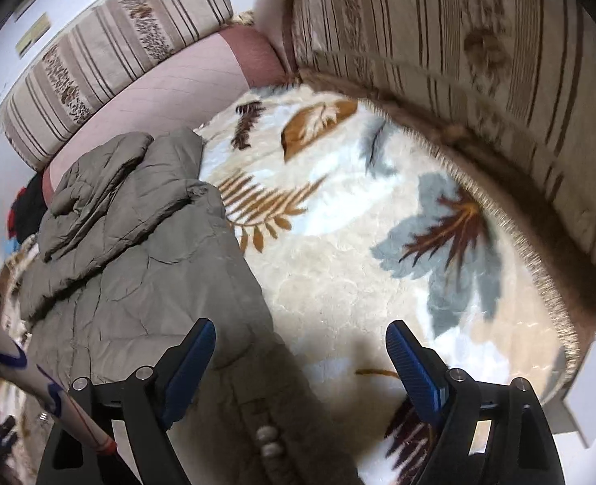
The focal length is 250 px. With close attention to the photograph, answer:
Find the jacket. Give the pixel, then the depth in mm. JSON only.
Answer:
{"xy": [133, 250], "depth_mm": 247}

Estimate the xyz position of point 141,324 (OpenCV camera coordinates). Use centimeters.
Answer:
(-13.1, 6.6, 17.0)

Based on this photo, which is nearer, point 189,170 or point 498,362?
point 498,362

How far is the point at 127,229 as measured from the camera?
243mm

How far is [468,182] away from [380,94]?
0.719 feet

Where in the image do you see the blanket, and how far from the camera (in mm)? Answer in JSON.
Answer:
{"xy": [345, 237], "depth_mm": 205}

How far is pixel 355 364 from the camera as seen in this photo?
0.462 feet

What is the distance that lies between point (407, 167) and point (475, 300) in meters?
0.150

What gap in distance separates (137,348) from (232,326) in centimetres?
9.3

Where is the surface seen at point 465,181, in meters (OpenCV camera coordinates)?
(0.161, -0.060, 0.197)

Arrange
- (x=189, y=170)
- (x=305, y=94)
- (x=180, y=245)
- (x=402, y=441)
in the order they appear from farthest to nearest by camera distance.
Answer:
(x=305, y=94) → (x=189, y=170) → (x=180, y=245) → (x=402, y=441)

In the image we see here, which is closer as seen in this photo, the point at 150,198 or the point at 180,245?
the point at 180,245

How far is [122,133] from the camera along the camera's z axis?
1.467 feet

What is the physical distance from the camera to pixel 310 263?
0.198m

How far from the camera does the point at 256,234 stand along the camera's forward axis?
0.792 feet

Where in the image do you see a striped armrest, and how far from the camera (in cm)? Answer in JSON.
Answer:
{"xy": [487, 94], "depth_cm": 15.0}

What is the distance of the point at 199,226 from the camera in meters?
0.204

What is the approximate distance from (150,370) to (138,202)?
0.828 ft

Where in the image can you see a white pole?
(32, 380)

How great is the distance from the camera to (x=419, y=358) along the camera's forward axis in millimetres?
77

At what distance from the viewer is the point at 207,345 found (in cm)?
9.6
